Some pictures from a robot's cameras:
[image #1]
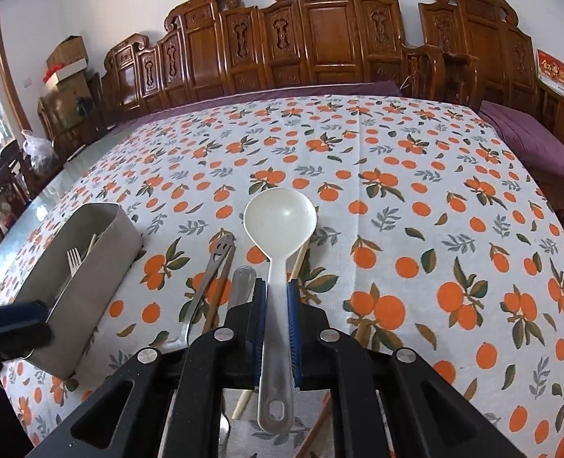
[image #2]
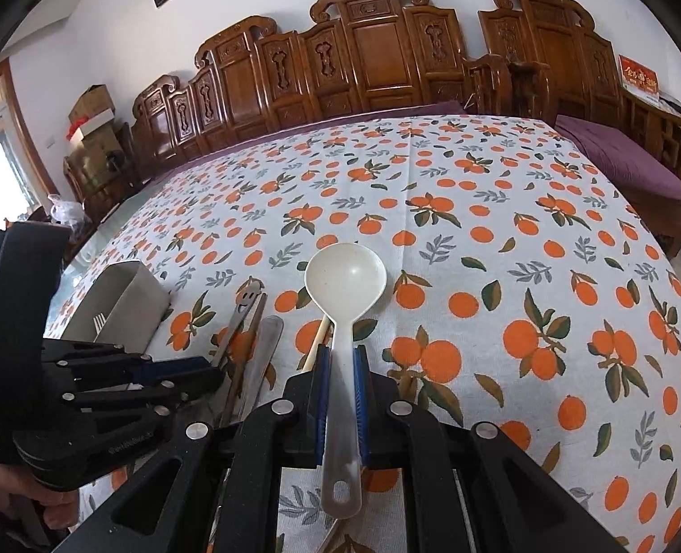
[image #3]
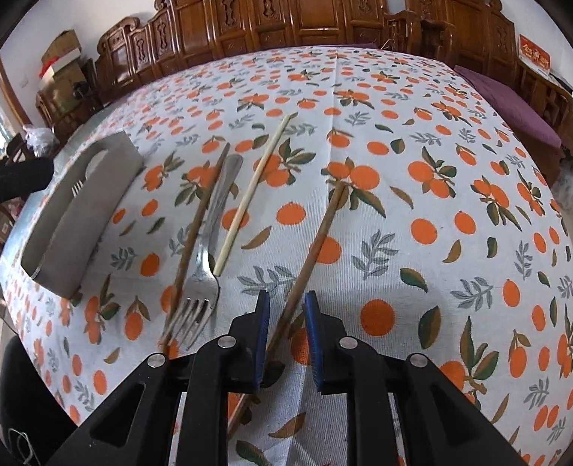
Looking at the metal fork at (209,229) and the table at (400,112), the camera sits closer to the metal fork.
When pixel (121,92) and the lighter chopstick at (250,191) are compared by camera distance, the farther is pixel (121,92).
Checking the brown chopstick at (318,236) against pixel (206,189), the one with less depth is the brown chopstick at (318,236).
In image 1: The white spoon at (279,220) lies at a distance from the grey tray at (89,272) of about 7.5 inches.
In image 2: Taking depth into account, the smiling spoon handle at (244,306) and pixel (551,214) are 11.8 inches apart.
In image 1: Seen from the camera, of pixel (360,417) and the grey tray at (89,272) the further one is the grey tray at (89,272).
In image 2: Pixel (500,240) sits 8.0 inches from the camera.
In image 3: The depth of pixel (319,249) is 5.8 inches.
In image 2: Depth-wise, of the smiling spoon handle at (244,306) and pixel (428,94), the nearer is the smiling spoon handle at (244,306).
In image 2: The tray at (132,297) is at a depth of 8.1 inches.
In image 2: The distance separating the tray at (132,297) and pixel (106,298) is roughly 4.8 inches.
